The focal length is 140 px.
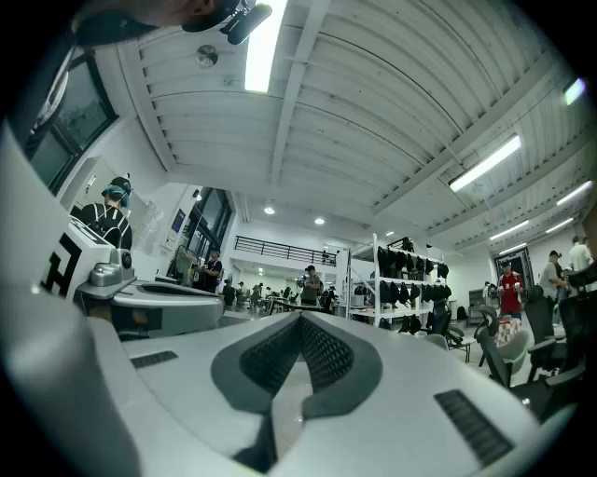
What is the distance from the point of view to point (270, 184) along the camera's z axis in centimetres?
222.6

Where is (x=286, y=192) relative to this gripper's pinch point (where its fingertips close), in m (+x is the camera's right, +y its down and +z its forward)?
(-0.227, -0.861, 2.171)

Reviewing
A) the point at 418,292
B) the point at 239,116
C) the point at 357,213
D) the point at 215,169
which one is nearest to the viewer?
the point at 239,116

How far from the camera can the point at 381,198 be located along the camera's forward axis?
237.0 cm

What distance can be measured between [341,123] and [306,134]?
0.444 metres

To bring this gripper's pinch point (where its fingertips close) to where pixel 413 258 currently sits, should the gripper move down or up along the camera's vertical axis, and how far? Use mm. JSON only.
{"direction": "down", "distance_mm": 222}

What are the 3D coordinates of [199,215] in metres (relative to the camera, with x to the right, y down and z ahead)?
(-3.101, -0.761, 3.725)

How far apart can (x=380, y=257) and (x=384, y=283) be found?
0.318m

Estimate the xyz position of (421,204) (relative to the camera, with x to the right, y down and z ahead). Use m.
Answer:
(2.402, -0.722, 2.266)

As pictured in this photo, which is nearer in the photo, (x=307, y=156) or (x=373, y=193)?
(x=307, y=156)

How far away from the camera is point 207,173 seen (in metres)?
2.024

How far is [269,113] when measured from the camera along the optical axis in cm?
125.4

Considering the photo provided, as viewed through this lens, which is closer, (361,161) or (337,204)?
(361,161)

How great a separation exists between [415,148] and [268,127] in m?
1.904

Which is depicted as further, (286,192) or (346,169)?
(286,192)

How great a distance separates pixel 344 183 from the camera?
218.1cm

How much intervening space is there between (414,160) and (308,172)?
5.190 ft

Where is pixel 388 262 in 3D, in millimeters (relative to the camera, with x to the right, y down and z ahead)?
(1067, 265, 1547)

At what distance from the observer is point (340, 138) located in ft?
4.854

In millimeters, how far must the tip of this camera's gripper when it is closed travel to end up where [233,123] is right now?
2136

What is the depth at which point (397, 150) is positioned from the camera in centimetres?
143.9

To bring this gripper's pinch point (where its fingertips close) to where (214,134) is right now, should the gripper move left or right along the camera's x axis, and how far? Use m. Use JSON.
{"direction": "left", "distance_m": 1.183}

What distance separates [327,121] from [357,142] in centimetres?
45.9

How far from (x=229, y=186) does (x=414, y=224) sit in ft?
13.473

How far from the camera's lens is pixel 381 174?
188.2 centimetres

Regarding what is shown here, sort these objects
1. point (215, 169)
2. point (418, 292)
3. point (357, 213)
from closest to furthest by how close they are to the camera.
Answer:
point (418, 292) < point (215, 169) < point (357, 213)

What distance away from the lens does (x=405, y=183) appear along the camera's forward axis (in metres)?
1.867
